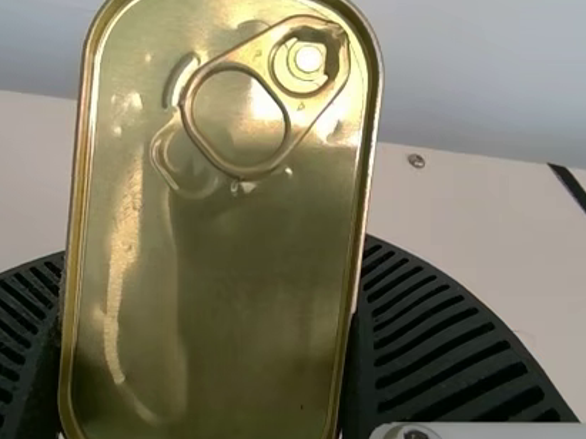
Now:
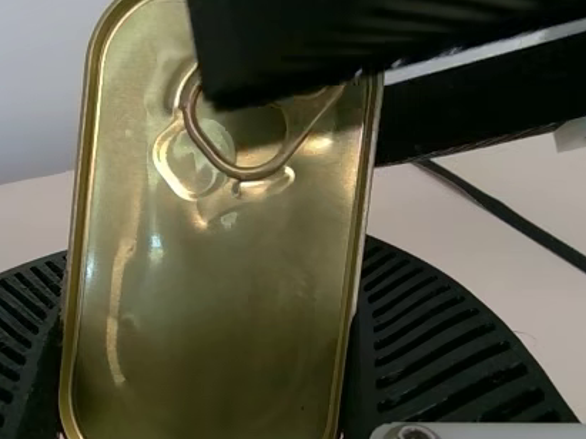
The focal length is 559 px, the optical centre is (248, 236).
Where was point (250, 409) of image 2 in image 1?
moved
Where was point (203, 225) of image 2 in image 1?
moved
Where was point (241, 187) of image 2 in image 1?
moved
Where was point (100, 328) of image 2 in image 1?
moved
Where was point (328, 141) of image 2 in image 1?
moved
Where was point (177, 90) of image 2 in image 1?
moved
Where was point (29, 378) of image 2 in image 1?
on the gripper
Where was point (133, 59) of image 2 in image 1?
moved
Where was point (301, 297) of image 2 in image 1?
moved
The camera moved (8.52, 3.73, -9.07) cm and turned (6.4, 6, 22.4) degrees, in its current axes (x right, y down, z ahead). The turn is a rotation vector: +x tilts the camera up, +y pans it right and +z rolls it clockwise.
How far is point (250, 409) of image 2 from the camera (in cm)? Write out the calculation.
Match in image 1: it moved, so can't triangulate
Depth by eye ≈ 9.9 cm
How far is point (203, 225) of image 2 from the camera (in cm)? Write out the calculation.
Match in image 1: it moved, so can't triangulate
Depth by eye ≈ 9.9 cm
